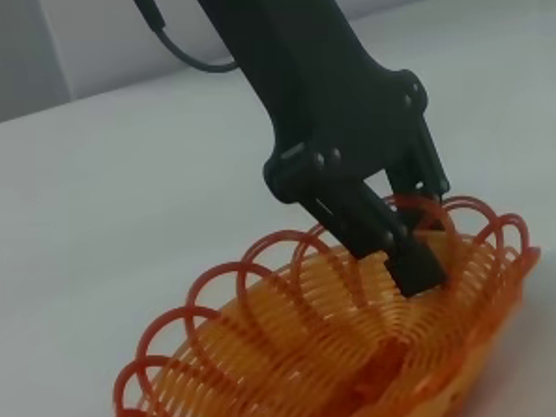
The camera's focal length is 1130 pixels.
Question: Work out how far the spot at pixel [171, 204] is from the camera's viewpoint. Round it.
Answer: Its depth is about 64 cm.

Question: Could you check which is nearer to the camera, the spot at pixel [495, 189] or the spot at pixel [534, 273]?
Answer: It's the spot at pixel [534, 273].

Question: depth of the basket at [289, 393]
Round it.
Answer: Around 42 cm.

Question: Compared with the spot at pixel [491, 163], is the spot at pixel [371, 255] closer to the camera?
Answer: yep

